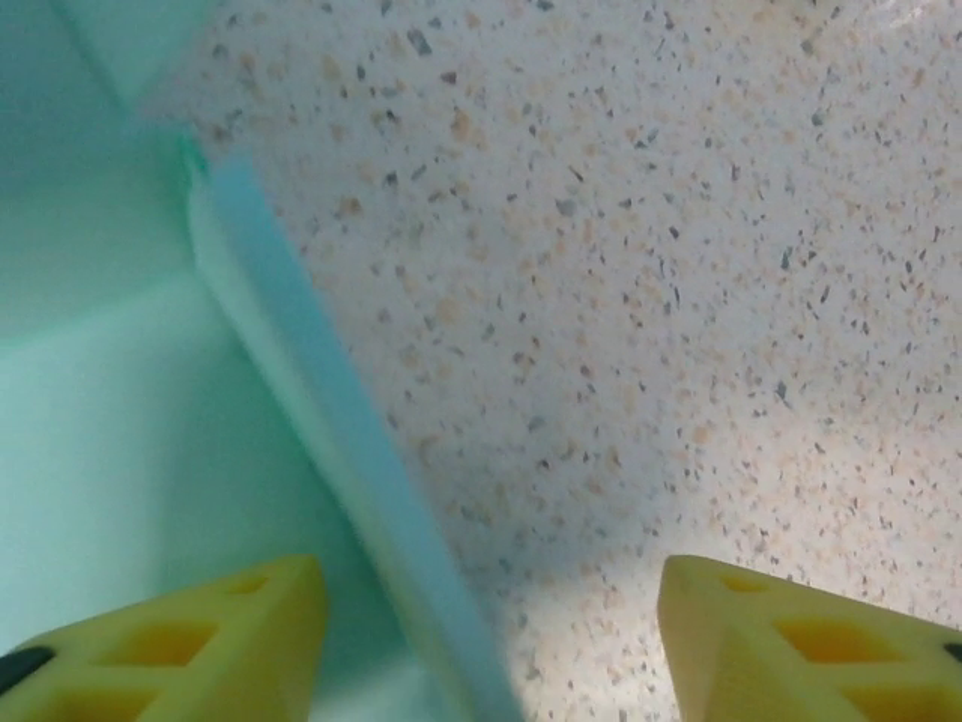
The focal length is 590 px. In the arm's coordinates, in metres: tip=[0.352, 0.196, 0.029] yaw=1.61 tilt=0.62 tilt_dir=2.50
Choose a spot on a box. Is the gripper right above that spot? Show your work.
Box: pixel (323, 436)
Spot straight below the gripper: (452, 554)
Gap right in the picture ≈ -0.024 m
Gap up in the picture ≈ 0.024 m
Picture right, in the arm's axes = (cos(yaw), sin(yaw)) = (cos(1.61), sin(1.61)) = (-0.039, 0.999)
Picture up, in the arm's axes = (-sin(yaw), cos(yaw)) = (-0.999, -0.039)
Move = gap right * picture right + gap up * picture up = -0.024 * (-0.039, 0.999) + 0.024 * (-0.999, -0.039) = (-0.023, -0.025) m
Goal = tip + move = (0.352, 0.196) + (-0.023, -0.025) = (0.329, 0.171) m
Length of the move = sqrt((-0.023)^2 + (-0.025)^2) = 0.034 m
Lined up (within 0.02 m)? 0.034 >= 0.02, so no
